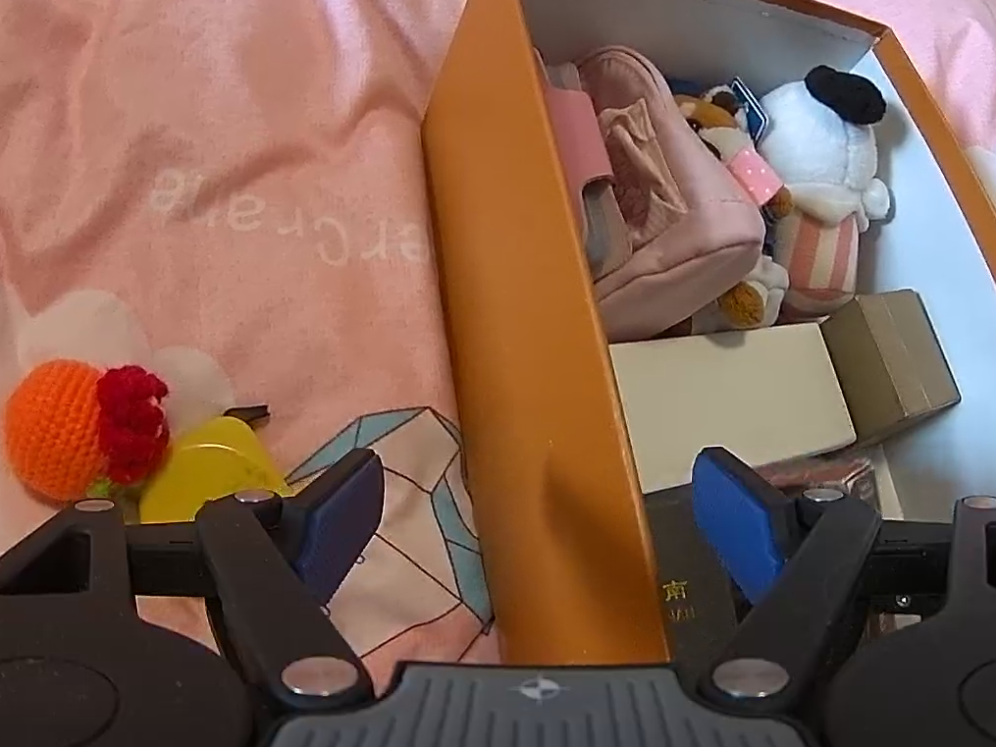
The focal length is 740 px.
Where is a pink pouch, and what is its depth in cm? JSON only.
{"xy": [695, 229], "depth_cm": 25.3}
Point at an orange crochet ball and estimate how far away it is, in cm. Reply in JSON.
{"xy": [52, 410], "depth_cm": 17.2}
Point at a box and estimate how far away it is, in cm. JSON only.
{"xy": [886, 352], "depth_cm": 28.9}
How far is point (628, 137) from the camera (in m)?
0.276
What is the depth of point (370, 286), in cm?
26.6
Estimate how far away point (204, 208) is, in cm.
24.2
